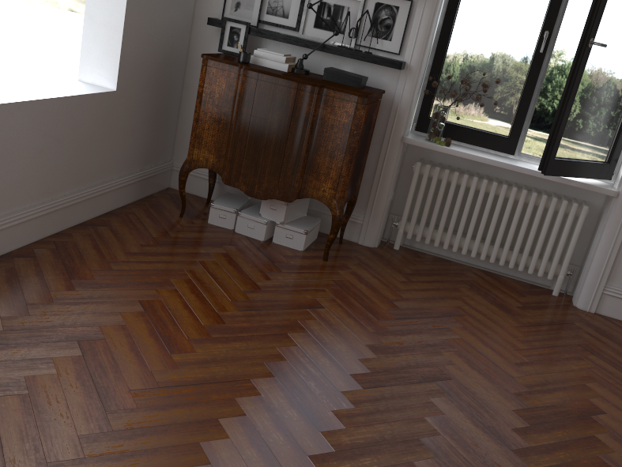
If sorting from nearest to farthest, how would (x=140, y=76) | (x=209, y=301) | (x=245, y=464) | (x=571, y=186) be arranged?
(x=245, y=464), (x=209, y=301), (x=140, y=76), (x=571, y=186)

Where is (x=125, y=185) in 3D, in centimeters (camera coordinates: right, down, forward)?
(-137, -35, 514)

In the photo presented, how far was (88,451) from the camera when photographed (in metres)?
2.56

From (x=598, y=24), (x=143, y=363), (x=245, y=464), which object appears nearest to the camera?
(x=245, y=464)

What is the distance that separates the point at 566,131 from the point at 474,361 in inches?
70.0

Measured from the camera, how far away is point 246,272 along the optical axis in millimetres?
4505

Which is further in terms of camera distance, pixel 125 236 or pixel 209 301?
pixel 125 236

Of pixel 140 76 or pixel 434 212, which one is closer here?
pixel 140 76

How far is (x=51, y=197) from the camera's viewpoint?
432 centimetres

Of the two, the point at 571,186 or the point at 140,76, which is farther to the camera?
the point at 571,186

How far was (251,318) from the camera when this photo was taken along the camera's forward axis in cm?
390

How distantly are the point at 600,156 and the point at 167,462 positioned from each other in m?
3.82

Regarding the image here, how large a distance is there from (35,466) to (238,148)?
2.88 metres

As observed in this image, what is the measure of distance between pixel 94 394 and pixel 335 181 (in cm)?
242

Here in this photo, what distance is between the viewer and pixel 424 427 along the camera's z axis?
321 centimetres

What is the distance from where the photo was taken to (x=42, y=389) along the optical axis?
2855mm

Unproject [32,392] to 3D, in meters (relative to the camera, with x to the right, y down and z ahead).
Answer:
(-1.13, 0.65, 2.83)

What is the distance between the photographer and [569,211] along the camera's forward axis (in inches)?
206

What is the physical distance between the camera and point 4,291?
3.57 metres

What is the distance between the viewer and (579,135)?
4824 mm

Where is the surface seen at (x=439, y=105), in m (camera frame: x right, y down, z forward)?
(0.94, -0.94, 5.20)

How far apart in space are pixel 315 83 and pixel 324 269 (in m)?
1.26

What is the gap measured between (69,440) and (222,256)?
86.3 inches
